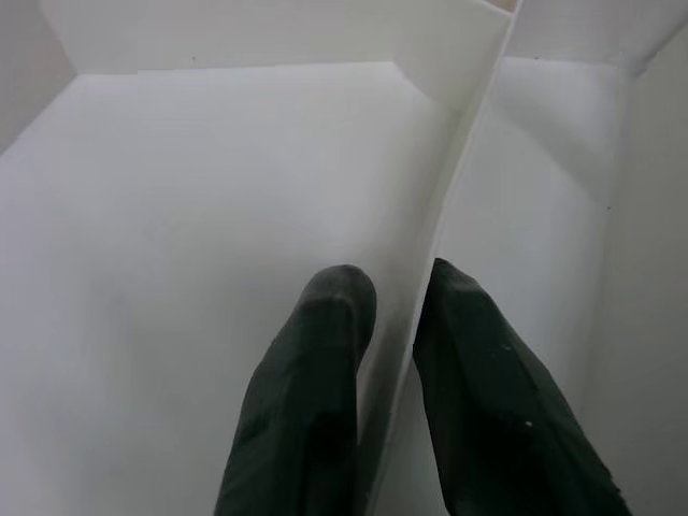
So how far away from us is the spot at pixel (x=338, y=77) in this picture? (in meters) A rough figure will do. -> Roughly 0.16 m from the viewpoint.
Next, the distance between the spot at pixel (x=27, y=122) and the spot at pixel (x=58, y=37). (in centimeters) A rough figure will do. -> approx 4 cm
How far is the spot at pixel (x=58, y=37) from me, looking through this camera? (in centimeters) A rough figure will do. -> 17 cm from the camera.
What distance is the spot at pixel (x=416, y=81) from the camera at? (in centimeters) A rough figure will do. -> 15 cm, roughly.
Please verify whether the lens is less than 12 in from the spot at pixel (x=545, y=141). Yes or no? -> Yes.
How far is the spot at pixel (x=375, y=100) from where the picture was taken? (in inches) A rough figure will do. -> Depth: 6 in.
